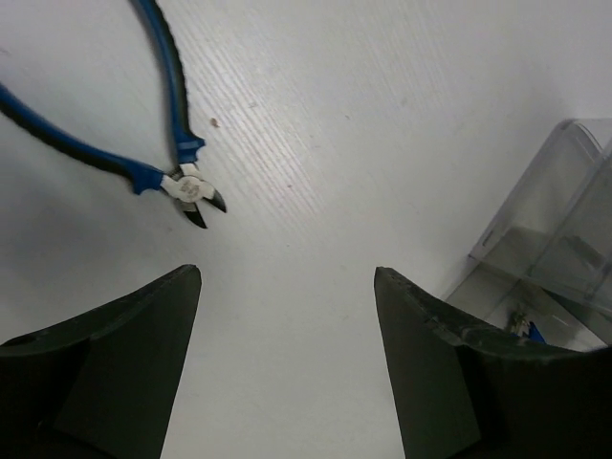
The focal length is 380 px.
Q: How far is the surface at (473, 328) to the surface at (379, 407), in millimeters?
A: The vector from the surface at (473, 328) to the surface at (379, 407) has a length of 346mm.
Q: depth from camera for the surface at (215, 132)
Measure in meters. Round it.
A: The distance from the camera to the surface at (215, 132) is 0.26m.
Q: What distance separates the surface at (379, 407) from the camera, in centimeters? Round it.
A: The z-distance from the camera to the surface at (379, 407) is 39cm.
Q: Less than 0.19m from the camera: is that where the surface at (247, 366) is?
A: no
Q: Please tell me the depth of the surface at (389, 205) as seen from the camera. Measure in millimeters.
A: The z-distance from the camera to the surface at (389, 205) is 326mm.
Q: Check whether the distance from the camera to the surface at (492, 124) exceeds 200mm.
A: yes
